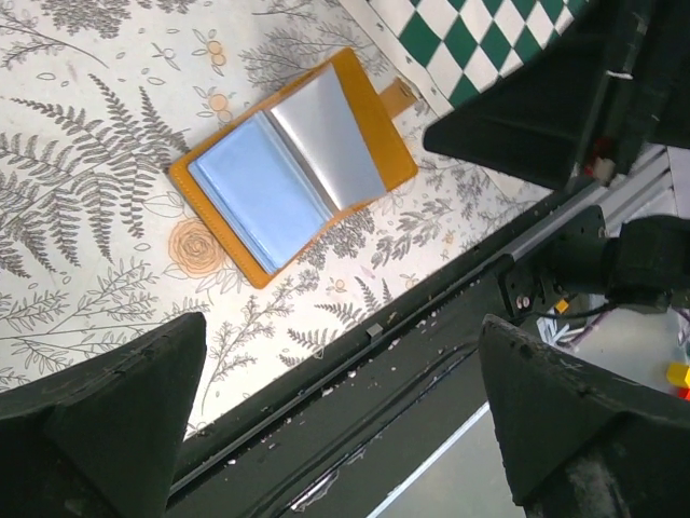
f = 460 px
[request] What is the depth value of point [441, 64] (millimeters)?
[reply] Around 426 mm.
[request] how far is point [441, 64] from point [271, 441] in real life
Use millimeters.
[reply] It comes to 356 mm.
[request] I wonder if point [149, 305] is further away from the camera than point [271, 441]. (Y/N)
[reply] N.
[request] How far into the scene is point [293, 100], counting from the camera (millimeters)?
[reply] Close to 337 mm.
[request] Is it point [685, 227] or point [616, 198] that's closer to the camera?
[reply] Looks like point [685, 227].
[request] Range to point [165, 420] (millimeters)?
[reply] I'd say 114 mm.
